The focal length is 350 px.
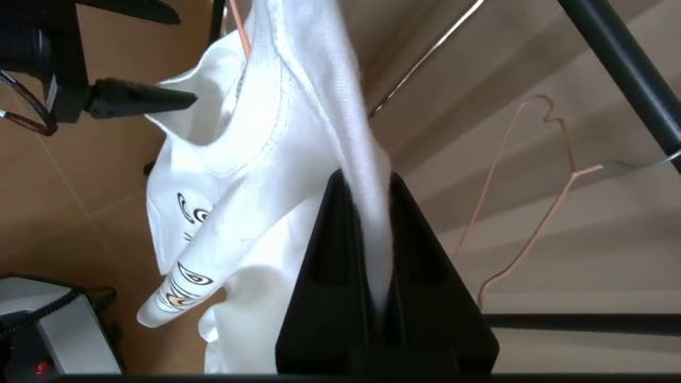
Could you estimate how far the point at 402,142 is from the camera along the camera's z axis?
1.011 metres

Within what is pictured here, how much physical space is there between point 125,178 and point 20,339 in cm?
53.3

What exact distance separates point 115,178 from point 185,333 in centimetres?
55.2

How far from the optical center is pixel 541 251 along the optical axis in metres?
0.814

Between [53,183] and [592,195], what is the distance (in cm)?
141.6

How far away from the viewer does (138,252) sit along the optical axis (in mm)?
1081

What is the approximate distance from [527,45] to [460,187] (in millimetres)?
399

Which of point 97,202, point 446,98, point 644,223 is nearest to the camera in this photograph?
point 644,223

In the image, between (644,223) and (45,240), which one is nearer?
(644,223)

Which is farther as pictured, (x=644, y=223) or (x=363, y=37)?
(x=363, y=37)

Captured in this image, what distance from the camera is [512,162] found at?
766mm

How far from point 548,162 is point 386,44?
478mm

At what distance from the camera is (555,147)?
2.218ft

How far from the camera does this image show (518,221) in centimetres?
82.9

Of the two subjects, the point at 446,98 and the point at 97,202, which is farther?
the point at 97,202

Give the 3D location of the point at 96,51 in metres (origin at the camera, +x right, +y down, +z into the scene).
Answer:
(-0.855, -0.498, 1.190)

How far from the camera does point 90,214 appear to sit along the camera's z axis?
3.453 ft

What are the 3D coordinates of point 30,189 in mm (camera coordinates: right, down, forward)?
(-913, -8, 998)

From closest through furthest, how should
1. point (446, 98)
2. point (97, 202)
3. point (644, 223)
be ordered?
point (644, 223), point (446, 98), point (97, 202)

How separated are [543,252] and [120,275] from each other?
1189mm

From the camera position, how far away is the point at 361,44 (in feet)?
3.111

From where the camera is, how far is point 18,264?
944 mm

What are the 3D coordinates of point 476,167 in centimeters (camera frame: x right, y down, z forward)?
(34.2, -6.2, 85.1)
